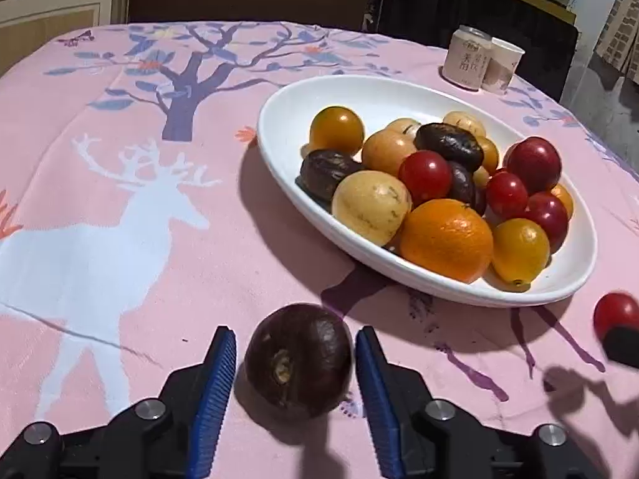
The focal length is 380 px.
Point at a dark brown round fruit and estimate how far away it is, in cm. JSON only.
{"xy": [299, 370], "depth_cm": 11.9}
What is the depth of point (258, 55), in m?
0.448
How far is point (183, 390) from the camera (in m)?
0.088
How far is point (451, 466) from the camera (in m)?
0.060
